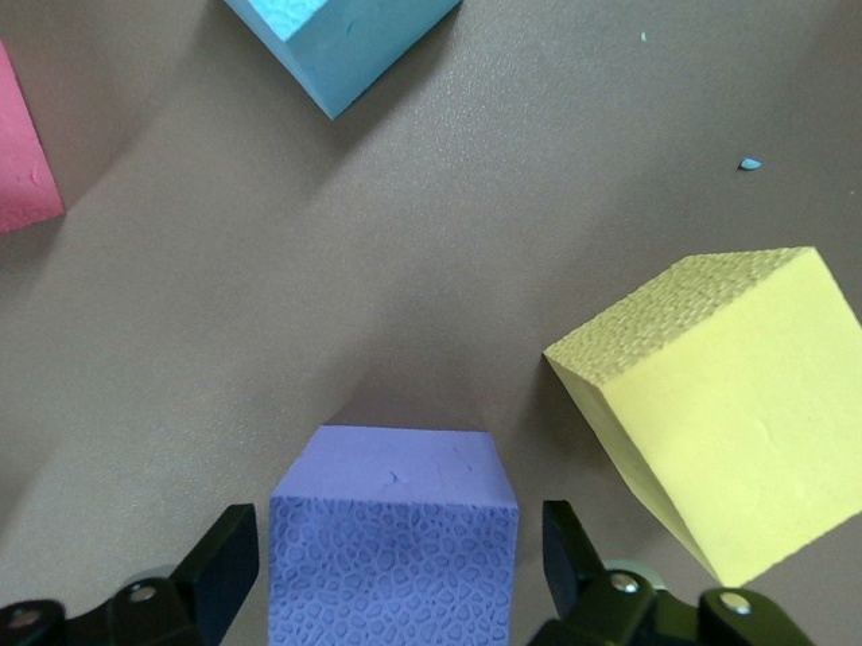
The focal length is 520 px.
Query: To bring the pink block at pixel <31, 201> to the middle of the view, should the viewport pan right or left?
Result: left
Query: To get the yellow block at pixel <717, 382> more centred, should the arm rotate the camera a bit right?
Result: yes
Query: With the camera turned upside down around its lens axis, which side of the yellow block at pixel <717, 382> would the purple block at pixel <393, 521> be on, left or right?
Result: right
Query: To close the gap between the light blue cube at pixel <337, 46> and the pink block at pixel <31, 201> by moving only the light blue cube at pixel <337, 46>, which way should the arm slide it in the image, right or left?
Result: left
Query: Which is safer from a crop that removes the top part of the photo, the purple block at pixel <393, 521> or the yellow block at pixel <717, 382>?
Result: the purple block
